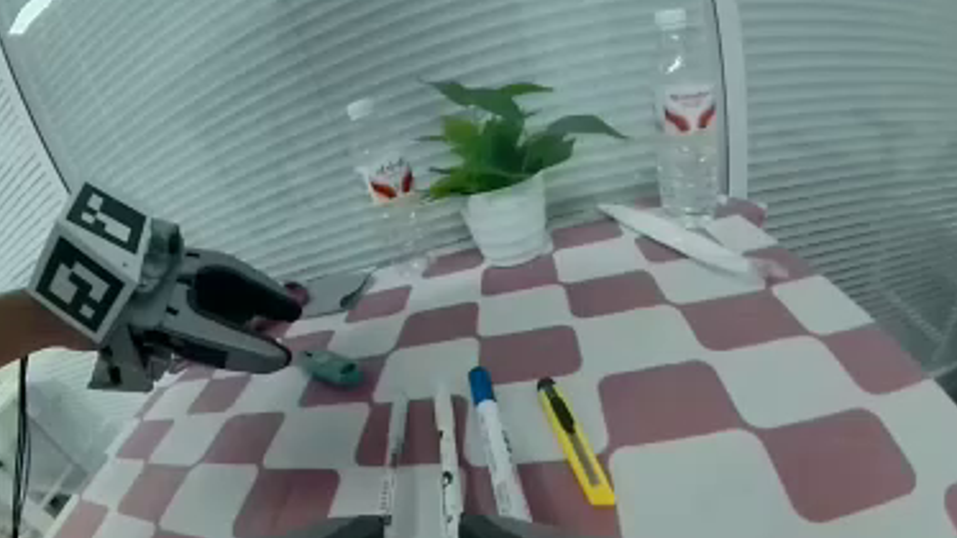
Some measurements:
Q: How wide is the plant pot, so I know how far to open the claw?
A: 3.3 inches
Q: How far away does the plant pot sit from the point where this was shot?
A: 15.9 inches
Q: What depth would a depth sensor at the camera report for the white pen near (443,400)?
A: 11.3 inches
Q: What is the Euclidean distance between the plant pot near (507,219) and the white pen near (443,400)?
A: 8.7 inches
